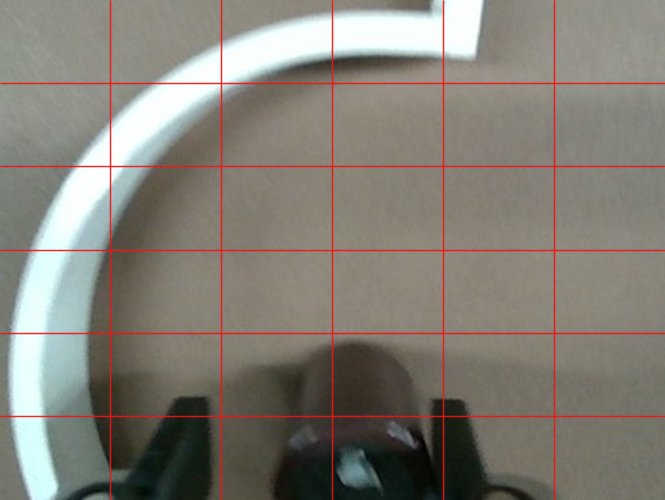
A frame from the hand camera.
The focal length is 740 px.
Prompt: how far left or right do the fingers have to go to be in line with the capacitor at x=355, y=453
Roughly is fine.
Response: Right by 1 cm.

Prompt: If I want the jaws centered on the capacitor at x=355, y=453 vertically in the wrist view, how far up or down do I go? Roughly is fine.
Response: Up by 2 cm.

